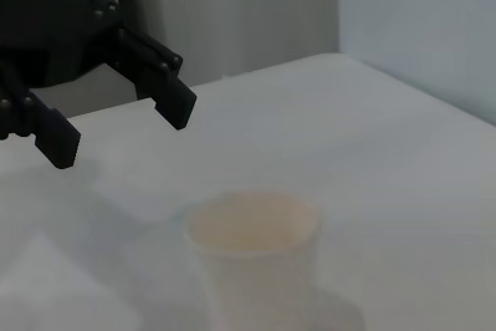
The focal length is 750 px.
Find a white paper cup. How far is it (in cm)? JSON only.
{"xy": [250, 238], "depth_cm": 43.5}
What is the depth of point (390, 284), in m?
0.483
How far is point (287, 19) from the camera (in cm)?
127.7
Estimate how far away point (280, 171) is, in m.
0.632
